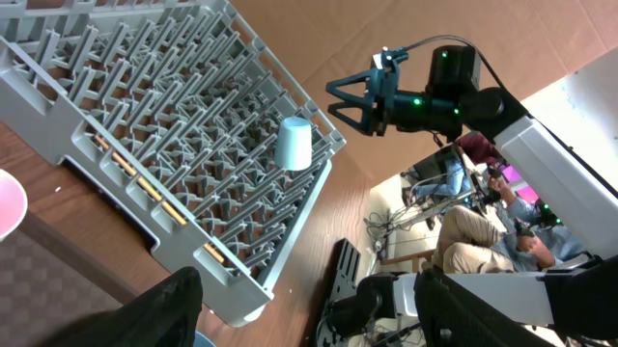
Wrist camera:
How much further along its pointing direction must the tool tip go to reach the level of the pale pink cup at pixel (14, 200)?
It's 0.154m.
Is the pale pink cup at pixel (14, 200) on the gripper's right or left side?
Confirmed: left.
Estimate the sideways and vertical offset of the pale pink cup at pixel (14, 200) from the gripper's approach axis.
Move 0.251m to the left and 0.064m down.
